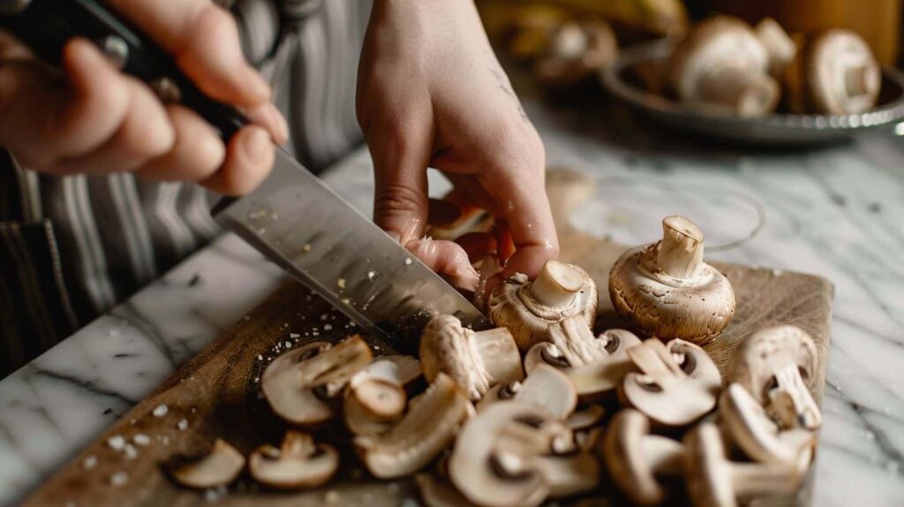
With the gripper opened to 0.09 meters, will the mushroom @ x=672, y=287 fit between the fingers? yep
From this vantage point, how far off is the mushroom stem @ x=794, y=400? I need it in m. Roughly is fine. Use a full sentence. The range from the camera to the mushroom stem @ x=794, y=400 is 0.44 meters.
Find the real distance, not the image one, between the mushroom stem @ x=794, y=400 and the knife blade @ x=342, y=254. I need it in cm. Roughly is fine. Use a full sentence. In the real scene, the mushroom stem @ x=794, y=400 and the knife blade @ x=342, y=254 are separated by 18 centimeters, point to point.
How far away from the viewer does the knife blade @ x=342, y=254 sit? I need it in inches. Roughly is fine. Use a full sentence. The knife blade @ x=342, y=254 appears at a camera distance of 19 inches.
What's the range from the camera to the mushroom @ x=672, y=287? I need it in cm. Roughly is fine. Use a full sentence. Looking through the camera, the mushroom @ x=672, y=287 is about 49 centimeters away.
